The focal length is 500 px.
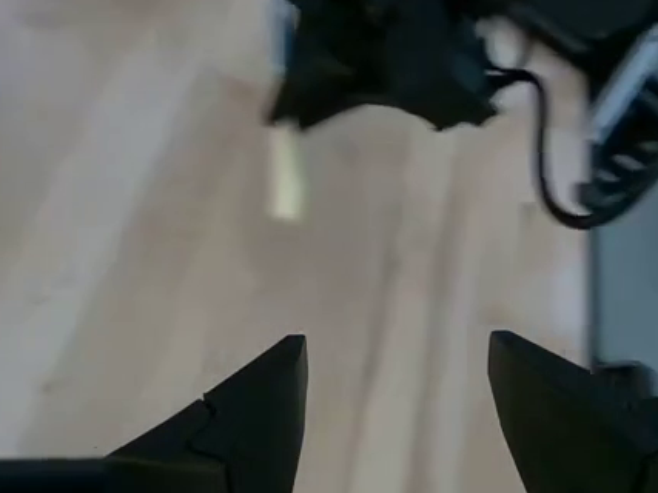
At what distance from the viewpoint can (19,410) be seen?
0.848 ft

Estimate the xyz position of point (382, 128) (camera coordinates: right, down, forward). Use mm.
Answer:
(48, -105, 446)

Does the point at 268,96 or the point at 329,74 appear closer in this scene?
the point at 329,74

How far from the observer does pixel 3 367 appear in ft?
0.862

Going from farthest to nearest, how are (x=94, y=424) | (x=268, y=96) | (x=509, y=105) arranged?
(x=509, y=105)
(x=268, y=96)
(x=94, y=424)

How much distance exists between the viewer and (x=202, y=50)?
1.285 feet

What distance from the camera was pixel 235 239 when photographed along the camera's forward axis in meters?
0.347

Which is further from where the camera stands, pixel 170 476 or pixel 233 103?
pixel 233 103

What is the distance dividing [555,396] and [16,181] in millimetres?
320

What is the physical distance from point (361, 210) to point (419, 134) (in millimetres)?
113

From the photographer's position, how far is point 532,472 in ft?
0.277

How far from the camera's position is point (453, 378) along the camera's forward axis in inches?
15.05

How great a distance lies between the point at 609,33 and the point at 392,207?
414 mm

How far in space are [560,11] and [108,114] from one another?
0.553m

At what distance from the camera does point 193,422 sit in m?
0.067

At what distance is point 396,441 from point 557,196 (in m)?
0.326

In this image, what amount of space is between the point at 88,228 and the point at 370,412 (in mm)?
218

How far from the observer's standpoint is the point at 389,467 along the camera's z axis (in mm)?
333

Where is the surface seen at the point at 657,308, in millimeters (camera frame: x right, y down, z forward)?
(1301, 247, 1908)

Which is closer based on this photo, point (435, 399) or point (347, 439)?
point (347, 439)

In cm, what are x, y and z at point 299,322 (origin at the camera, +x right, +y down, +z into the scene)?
(-2.0, 5.3, 34.5)

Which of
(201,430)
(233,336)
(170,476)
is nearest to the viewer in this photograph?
(170,476)

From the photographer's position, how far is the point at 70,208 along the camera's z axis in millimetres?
307
